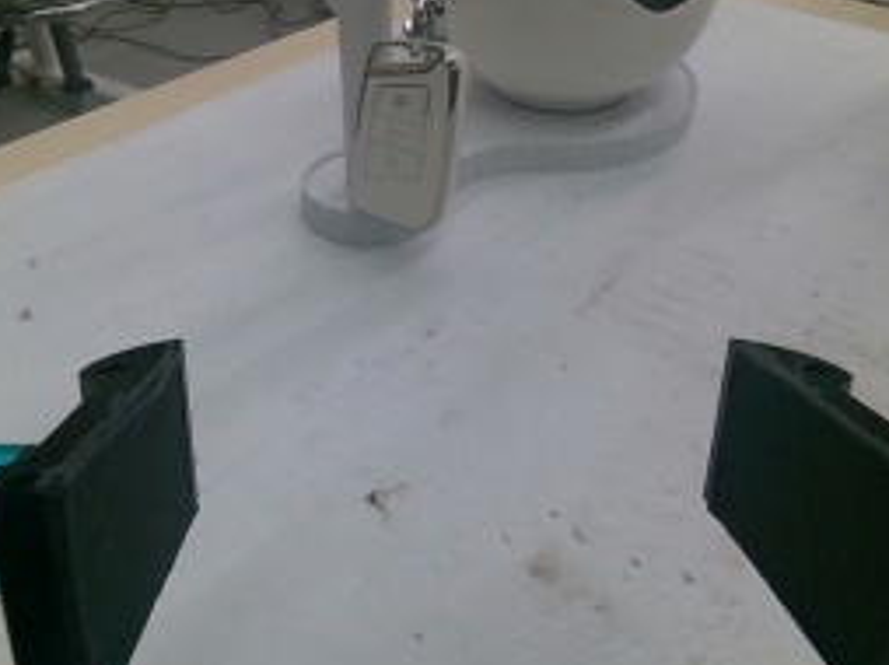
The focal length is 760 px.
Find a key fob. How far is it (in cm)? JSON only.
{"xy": [404, 159], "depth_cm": 27.8}
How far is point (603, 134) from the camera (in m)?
0.35
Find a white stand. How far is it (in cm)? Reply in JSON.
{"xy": [523, 141], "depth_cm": 34.5}
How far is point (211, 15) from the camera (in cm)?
209.3
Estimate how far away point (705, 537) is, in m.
0.21
